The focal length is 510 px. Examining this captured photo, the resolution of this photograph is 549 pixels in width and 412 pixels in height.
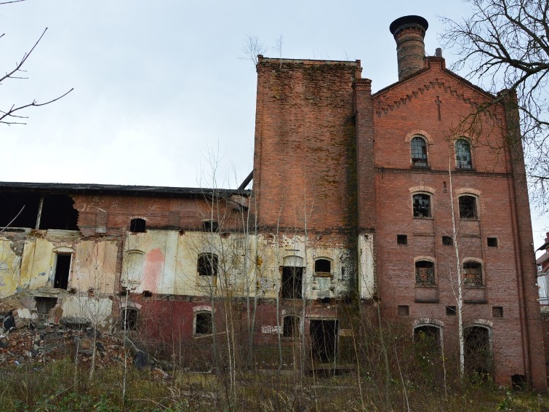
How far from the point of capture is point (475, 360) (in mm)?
18657

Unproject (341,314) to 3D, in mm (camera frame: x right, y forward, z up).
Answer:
(2681, 20510, -4326)

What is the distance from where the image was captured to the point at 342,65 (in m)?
24.5

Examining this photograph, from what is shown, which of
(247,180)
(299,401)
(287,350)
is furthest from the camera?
(247,180)

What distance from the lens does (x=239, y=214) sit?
22.1 meters

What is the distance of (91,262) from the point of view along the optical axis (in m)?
21.3

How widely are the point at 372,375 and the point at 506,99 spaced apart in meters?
5.52

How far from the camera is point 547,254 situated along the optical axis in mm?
40766

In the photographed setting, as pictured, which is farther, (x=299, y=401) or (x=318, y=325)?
(x=318, y=325)

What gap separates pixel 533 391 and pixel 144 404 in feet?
52.4

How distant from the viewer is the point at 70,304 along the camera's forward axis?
2061cm

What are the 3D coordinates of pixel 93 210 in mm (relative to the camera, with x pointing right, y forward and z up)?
(-7753, 21938, -170)

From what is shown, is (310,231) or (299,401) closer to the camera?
(299,401)

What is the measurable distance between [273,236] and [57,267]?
31.5 feet

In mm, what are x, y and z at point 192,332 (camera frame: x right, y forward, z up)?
(-3258, 20304, -5001)

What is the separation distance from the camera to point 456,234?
21000 millimetres

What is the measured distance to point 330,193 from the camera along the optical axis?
889 inches

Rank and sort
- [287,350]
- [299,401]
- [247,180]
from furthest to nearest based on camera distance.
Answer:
[247,180], [287,350], [299,401]

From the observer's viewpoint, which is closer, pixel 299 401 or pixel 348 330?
pixel 299 401

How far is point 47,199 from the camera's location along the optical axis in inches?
936

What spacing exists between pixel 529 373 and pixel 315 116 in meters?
13.9

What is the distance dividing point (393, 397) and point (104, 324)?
13.7 m

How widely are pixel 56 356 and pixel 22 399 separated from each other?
5959mm
